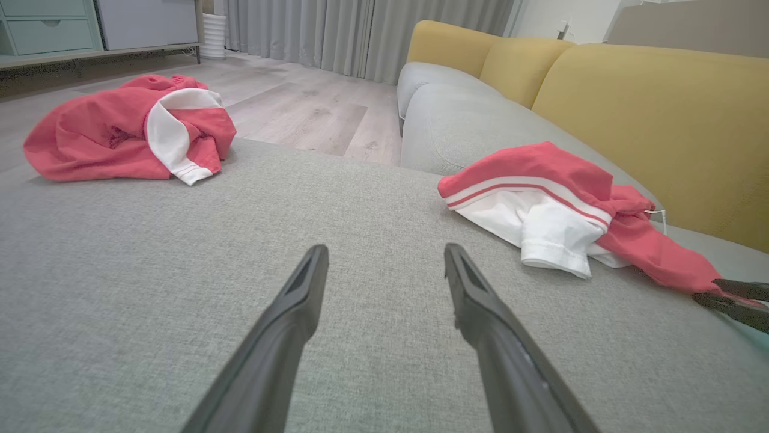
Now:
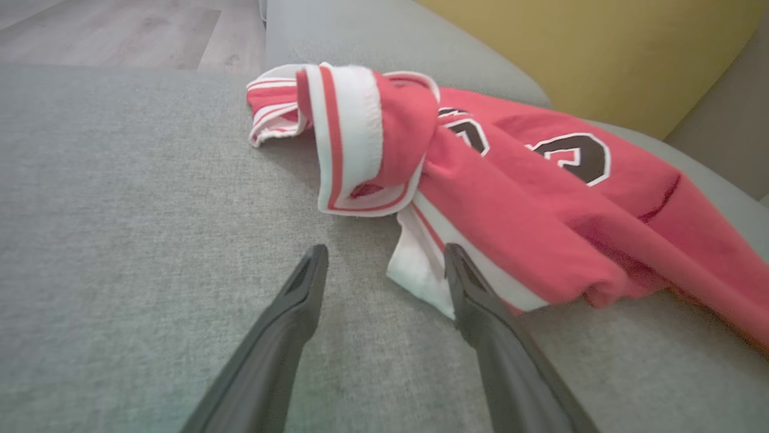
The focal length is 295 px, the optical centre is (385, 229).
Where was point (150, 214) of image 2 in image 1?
[397, 244]
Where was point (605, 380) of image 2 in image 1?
[665, 401]
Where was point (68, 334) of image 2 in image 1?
[376, 287]
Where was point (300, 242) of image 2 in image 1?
hidden
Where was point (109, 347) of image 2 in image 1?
[393, 296]
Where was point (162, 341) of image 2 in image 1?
[414, 300]
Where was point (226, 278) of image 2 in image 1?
[438, 282]
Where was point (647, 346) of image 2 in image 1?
[706, 395]
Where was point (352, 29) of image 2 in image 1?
[483, 139]
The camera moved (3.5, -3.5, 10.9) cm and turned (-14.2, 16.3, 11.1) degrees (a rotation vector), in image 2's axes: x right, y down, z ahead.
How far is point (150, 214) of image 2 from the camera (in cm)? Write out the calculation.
Same point in image 1: (397, 244)
Lens distortion: small
With the camera's turn undone = (397, 244) rotated by (14.2, -16.3, -11.1) degrees = (307, 175)
Parallax in x = 307 - 150 = 157 px
Pixels from centre = 307 - 385 = -78 px
Depth = (focal length * move right - pixels from centre * move ahead) / parallax = (295 * 3.5 - (-78) * 10.9) / 157 = (1032.5 - (-850.2)) / 157 = 1882.7 / 157 = 12.0 cm
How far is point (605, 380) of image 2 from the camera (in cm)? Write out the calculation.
Same point in image 1: (665, 401)
Lens distortion: too large to triangulate
Estimated depth ~ 11.2 cm
